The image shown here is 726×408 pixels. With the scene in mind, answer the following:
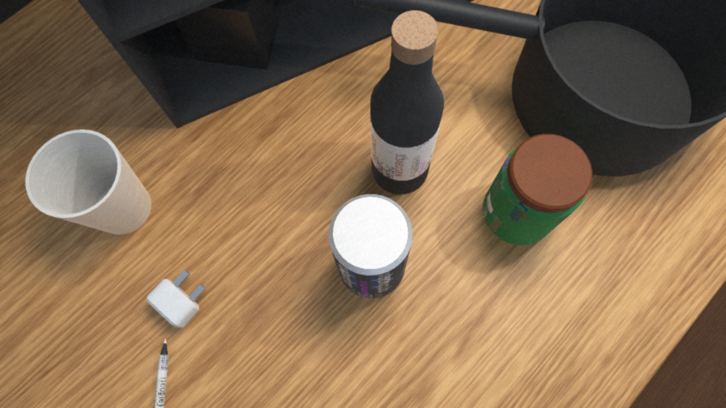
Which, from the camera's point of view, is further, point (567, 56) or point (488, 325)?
point (567, 56)

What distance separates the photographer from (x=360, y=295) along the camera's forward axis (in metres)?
0.513

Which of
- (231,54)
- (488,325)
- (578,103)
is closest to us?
(578,103)

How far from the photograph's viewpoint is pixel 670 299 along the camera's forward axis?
0.513 meters

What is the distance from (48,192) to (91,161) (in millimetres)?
50

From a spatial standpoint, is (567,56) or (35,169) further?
(567,56)

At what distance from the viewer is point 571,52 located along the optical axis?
1.967ft

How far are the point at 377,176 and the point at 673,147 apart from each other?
0.278 m

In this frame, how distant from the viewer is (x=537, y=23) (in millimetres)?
482

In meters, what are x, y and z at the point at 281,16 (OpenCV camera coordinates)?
(-0.095, -0.218, 0.621)

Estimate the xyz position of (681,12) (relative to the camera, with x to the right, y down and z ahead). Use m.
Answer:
(0.330, -0.199, 0.554)

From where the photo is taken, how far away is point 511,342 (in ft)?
1.651

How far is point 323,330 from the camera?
51.1 centimetres

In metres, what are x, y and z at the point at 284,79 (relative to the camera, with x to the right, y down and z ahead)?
(-0.087, -0.139, 0.597)

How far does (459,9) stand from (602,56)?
22.1 cm

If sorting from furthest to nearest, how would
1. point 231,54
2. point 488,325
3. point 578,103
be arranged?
point 231,54 > point 488,325 > point 578,103

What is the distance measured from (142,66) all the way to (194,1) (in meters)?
0.092

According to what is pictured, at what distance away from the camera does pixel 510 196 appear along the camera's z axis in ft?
1.477

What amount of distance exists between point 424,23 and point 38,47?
0.506 metres

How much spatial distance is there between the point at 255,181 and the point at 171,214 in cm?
9.2

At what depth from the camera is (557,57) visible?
0.598 metres

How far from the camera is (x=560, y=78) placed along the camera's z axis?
46.5cm

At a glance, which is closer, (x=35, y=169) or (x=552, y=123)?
(x=35, y=169)
